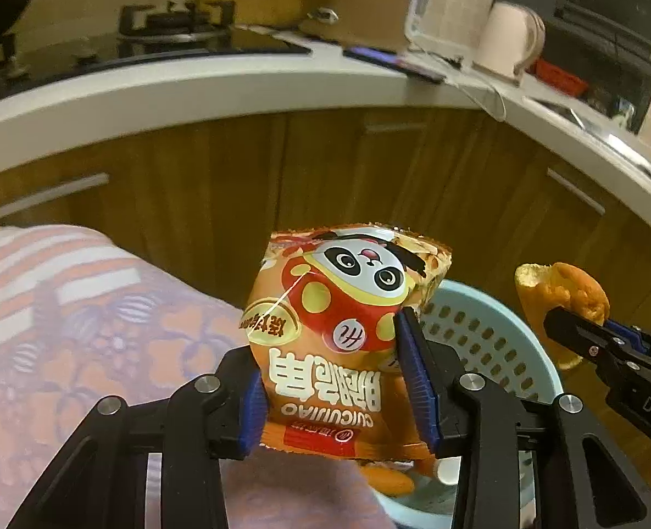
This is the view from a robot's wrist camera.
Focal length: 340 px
**Looking from the camera, how much further away is the surface at <478, 335> than the surface at <452, 428>?**
about 30.8 cm

**Which one is deeper in the image, the surface at <330, 321> or the surface at <210, 274>?**
the surface at <210, 274>

**Which of the two, the surface at <144, 360> or the surface at <346, 21>, is further from the camera?**
the surface at <346, 21>

**Give the depth of the surface at <500, 260> relative to the camera.**
about 69.5 cm

